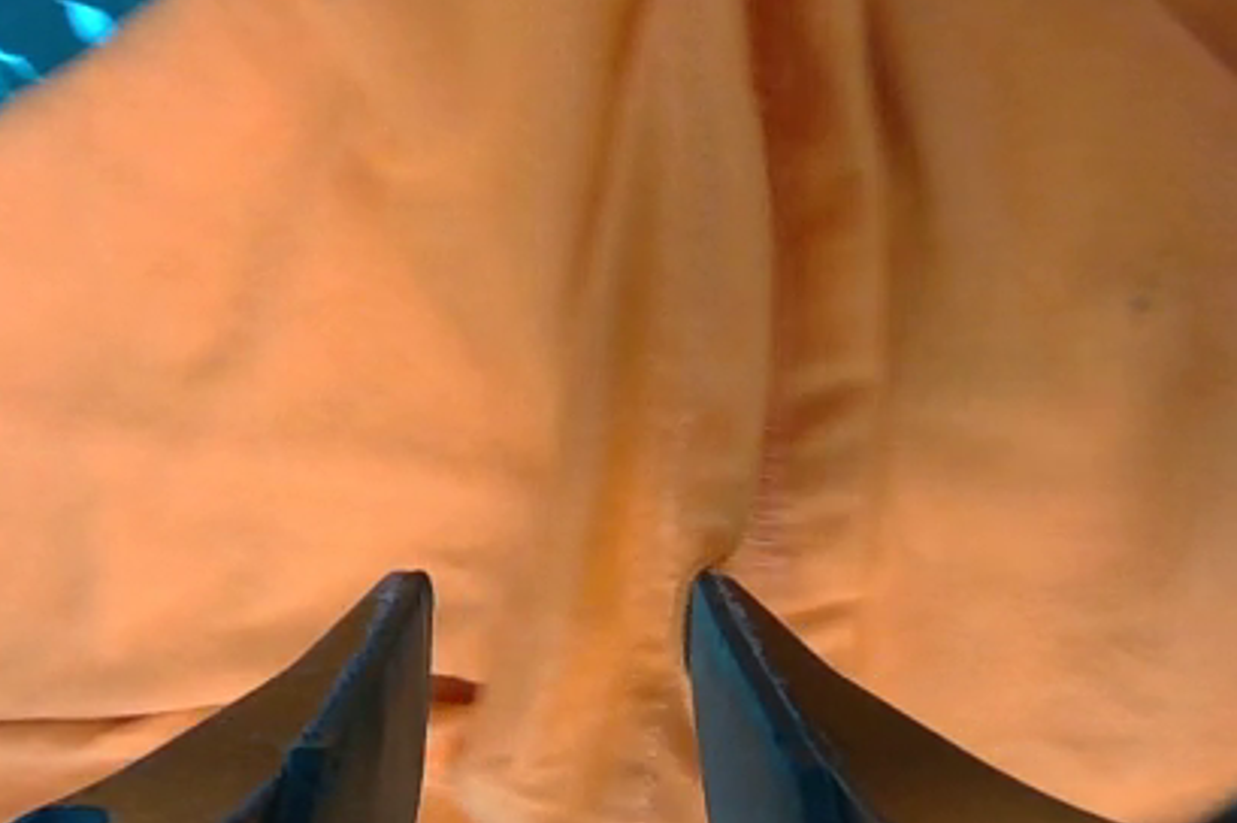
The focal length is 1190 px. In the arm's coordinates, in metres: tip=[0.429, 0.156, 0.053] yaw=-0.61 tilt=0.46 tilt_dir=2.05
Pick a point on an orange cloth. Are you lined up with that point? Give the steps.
Orange cloth: pixel (911, 164)
Spot straight below the gripper: (630, 483)
Offset right in the image ≈ 0.030 m
Offset up in the image ≈ 0.051 m
Image right, in the arm's axes = (cos(yaw), sin(yaw)) = (cos(-0.61), sin(-0.61)) = (0.820, -0.573)
Image up, in the arm's axes = (-sin(yaw), cos(yaw)) = (0.573, 0.820)
Move = offset right · image right + offset up · image up = 0.030 · (0.820, -0.573) + 0.051 · (0.573, 0.820) = (0.054, 0.025) m
Goal = tip + move = (0.429, 0.156) + (0.054, 0.025) = (0.483, 0.181) m
Length of the move = √(0.054² + 0.025²) = 0.060 m
Lined up (within 0.02 m)? 0.060 ≥ 0.02, so no
